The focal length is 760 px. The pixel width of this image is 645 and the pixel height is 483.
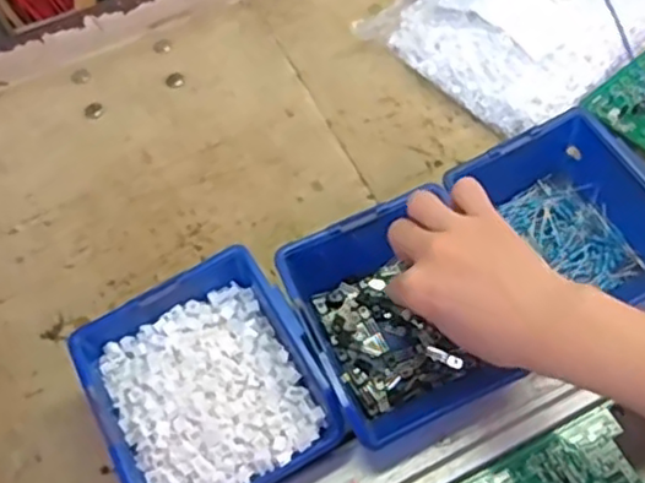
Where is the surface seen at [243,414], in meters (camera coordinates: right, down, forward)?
(-0.045, 0.099, 0.451)

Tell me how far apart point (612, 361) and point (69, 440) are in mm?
333

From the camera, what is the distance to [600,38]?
1.884 ft

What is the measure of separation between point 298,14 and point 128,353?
34.0 centimetres

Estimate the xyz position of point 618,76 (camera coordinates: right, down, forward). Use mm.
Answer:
(235, -130, 578)

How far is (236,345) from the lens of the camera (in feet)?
1.54

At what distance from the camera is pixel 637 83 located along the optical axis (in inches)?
22.63

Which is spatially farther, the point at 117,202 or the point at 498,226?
the point at 117,202

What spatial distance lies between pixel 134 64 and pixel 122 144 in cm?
8.2

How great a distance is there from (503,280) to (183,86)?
0.35m

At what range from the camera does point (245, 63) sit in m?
0.64

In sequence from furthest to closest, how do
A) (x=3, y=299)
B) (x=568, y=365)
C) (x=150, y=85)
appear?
(x=150, y=85) → (x=3, y=299) → (x=568, y=365)

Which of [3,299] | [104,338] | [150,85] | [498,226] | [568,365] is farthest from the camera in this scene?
[150,85]

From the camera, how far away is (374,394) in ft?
1.60

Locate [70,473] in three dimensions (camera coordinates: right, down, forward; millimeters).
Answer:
(-153, 140, 489)

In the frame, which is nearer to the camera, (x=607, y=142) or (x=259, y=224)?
(x=607, y=142)

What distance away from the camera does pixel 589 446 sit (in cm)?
45.3

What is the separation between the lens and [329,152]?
58.6 cm

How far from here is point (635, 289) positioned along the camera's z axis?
0.49 metres

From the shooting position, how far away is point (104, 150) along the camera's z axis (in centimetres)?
60.4

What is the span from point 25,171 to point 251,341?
0.836ft

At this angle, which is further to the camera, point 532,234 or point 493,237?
point 532,234

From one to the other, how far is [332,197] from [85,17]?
262 mm
